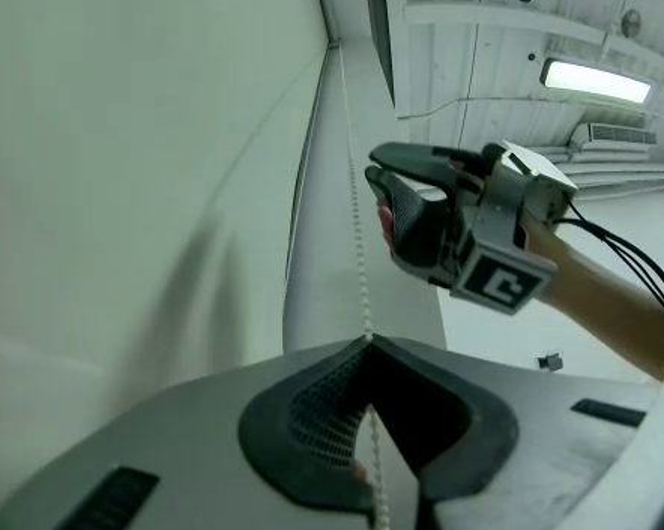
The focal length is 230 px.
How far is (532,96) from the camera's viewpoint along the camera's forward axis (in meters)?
1.076

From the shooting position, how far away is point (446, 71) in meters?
1.070

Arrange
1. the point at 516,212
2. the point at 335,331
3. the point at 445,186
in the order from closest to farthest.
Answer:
the point at 516,212 < the point at 445,186 < the point at 335,331

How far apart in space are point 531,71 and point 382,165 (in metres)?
2.028

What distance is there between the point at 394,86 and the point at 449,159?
53.50 inches

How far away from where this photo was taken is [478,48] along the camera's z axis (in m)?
0.873

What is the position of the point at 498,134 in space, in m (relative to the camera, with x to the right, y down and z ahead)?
(1.481, -1.164, 1.493)

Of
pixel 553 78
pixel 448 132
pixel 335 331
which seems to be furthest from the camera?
pixel 448 132

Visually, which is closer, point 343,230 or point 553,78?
point 343,230

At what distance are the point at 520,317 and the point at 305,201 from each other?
207.4 centimetres

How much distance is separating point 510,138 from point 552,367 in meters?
2.080

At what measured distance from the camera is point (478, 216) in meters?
0.126

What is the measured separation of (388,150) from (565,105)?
97.45 inches

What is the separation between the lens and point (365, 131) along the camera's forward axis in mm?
470

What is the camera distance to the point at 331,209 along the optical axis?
16.25 inches

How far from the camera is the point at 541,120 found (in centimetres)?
125.1

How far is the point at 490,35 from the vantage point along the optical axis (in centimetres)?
76.5

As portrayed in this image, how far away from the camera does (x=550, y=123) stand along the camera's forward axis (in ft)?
4.090

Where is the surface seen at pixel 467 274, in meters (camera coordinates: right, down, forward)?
(0.090, 0.008, 0.136)

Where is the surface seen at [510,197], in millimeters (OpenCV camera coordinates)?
(125, -45, 125)

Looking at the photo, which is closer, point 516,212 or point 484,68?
point 516,212

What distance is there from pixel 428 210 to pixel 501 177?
6.6 cm
